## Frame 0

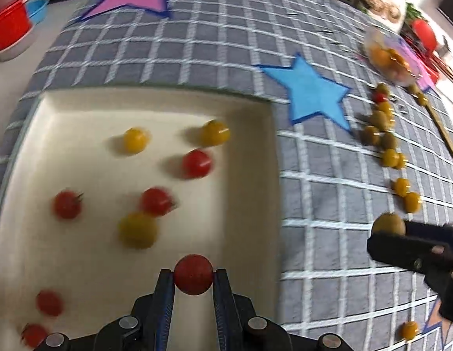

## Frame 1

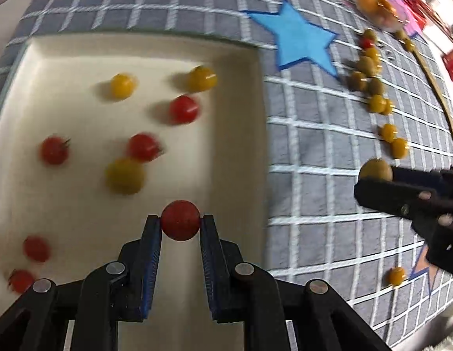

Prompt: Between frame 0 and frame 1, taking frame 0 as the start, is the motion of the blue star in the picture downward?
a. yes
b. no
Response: b.

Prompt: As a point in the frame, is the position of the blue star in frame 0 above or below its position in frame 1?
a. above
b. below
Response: b.

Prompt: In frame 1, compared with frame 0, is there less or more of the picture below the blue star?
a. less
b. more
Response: b.

